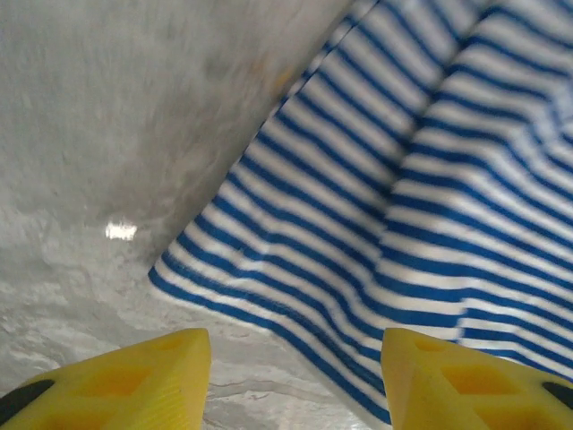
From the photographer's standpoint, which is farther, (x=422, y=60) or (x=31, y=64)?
(x=422, y=60)

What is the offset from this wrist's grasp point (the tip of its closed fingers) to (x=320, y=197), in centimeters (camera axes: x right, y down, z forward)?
(1.0, -4.2, 3.9)

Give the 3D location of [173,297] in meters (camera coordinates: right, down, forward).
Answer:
(-0.045, 0.032, 0.135)

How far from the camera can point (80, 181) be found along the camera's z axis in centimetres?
11.3

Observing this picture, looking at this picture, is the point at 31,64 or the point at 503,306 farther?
the point at 503,306

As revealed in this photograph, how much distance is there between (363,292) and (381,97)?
0.076 m

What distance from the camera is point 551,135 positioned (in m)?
0.140

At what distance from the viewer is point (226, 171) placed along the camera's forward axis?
0.399 ft

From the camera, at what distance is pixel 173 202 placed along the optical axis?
0.122m

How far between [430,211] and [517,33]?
6.8 centimetres

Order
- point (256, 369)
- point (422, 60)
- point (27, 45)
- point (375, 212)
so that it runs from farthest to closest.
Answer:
point (256, 369)
point (375, 212)
point (422, 60)
point (27, 45)

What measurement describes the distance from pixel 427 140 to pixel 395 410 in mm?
91

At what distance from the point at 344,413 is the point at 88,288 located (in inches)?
5.62

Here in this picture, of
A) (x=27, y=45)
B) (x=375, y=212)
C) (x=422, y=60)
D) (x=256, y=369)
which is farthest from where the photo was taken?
(x=256, y=369)

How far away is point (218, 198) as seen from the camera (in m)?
0.125

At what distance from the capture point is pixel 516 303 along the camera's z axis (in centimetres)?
17.7

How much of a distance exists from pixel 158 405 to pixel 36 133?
0.091 metres

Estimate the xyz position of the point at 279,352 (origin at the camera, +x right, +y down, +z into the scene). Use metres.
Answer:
(-0.005, 0.063, 0.160)

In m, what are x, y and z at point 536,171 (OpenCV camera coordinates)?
(0.104, -0.019, 0.147)

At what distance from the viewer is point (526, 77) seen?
128 mm

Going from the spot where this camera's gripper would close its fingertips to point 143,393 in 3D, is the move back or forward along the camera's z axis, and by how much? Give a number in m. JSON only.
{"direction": "back", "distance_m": 0.033}

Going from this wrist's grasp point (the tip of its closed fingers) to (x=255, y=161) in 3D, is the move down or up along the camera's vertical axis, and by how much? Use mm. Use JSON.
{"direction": "up", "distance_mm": 54}

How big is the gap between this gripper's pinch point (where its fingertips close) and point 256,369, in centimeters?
8.0

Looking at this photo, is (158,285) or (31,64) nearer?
(31,64)

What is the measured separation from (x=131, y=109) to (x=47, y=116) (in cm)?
2.4

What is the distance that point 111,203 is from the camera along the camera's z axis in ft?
0.388

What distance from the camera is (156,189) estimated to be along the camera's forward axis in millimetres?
119
